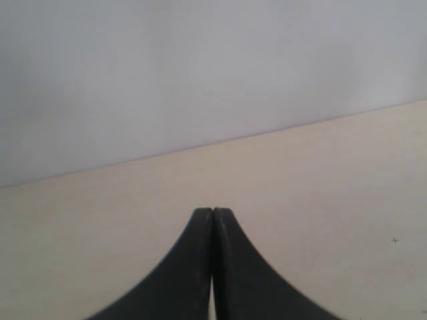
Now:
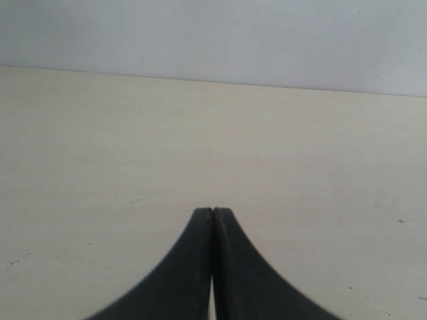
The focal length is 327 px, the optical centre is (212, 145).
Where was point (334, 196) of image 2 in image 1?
[331, 232]
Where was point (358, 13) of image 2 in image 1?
[311, 54]
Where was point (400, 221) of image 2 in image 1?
[394, 241]
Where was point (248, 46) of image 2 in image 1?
[225, 107]
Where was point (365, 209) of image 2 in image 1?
[361, 238]
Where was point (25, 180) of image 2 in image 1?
[61, 293]
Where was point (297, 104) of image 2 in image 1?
[282, 145]
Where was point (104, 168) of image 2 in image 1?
[125, 261]
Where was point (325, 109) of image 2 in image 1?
[309, 143]
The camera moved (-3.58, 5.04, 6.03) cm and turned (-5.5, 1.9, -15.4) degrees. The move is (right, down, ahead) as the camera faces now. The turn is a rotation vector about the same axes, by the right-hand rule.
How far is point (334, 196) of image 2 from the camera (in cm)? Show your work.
In image 1: (331, 232)
Lens distortion: small
Corrected for the turn = (331, 232) rotated by (5.5, -1.9, 15.4) degrees = (294, 225)
Disparity in x = 294 - 334 = -40 px
Pixels from centre = 294 - 212 = 82 px
Depth = (focal length · move right - pixels from centre · move ahead) / disparity = (327 · (-3.58) - 82 · 6.03) / (-40) = (-1170.66 - 494.46) / (-40) = -1665.12 / (-40) = 41.6 cm
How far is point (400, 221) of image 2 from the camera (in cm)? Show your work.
In image 1: (394, 241)
Lens distortion: small
Corrected for the turn = (394, 241) rotated by (5.5, -1.9, 15.4) degrees = (349, 248)
Disparity in x = 349 - 400 = -51 px
Pixels from centre = 349 - 212 = 137 px
Depth = (focal length · move right - pixels from centre · move ahead) / disparity = (327 · (-3.58) - 137 · 6.03) / (-51) = (-1170.66 - 826.11) / (-51) = -1996.77 / (-51) = 39.2 cm
